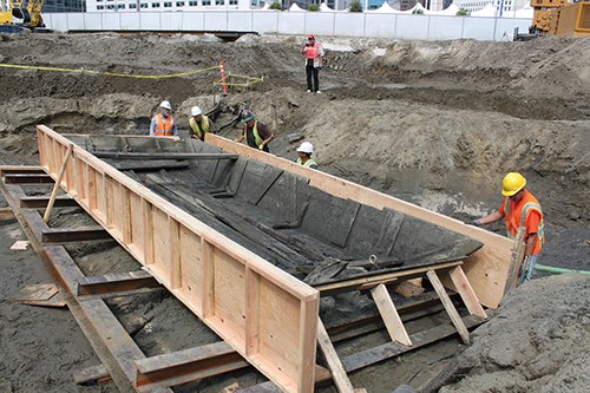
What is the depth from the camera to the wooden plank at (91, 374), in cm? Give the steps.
Opposite edges: (74, 380), (108, 371)
Physical size parallel to the image plane ≈ 29.8 cm
Apparent size = √((108 − 74)² + (380 − 371)²) = 35 px
Focal length ≈ 500 px
Distance = focal length × physical size / apparent size = 500 × 29.8 / 35 = 425.7 cm
